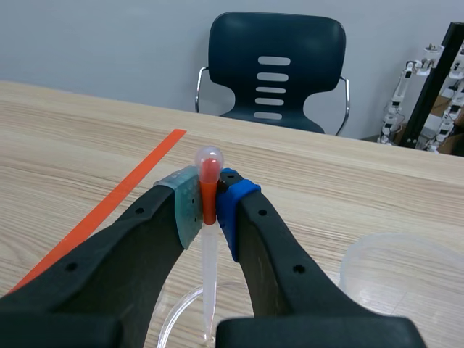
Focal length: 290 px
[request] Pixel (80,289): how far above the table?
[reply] 15.0 cm.
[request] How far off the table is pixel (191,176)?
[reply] 14.2 cm.
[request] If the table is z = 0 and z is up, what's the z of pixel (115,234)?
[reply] 14.8 cm.
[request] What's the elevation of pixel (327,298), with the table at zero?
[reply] 15.2 cm.
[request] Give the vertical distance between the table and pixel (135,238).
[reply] 14.5 cm.
